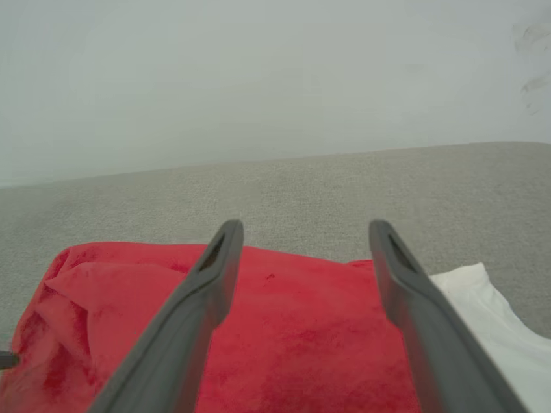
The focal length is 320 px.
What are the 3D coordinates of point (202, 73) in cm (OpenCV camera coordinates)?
(-13.0, -23.9, 57.9)

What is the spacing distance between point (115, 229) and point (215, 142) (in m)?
0.33

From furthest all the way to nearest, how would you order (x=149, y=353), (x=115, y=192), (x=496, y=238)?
1. (x=115, y=192)
2. (x=496, y=238)
3. (x=149, y=353)

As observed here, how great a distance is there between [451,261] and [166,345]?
0.25 meters

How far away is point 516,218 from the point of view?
0.28m

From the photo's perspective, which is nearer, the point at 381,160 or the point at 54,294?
the point at 54,294

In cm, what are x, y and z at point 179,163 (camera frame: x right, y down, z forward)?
(-20.5, -9.3, 69.4)

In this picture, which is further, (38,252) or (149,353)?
(38,252)

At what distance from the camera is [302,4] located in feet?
1.63

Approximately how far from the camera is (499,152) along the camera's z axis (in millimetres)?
387

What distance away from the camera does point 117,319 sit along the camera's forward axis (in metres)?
0.19

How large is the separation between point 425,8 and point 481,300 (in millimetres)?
472

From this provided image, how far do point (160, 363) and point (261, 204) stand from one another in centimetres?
29.6

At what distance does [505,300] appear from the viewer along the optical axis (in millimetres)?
214

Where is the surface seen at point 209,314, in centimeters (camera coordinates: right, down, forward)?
(-1.6, 2.7, 8.0)

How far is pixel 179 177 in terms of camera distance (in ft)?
1.51

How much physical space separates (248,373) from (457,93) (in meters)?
0.58

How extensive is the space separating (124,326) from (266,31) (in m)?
0.50

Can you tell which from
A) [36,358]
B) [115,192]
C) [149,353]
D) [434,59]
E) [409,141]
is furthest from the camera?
[409,141]

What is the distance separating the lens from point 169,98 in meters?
0.61

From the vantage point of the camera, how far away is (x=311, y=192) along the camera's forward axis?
0.36m

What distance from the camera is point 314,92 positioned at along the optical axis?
0.57 metres
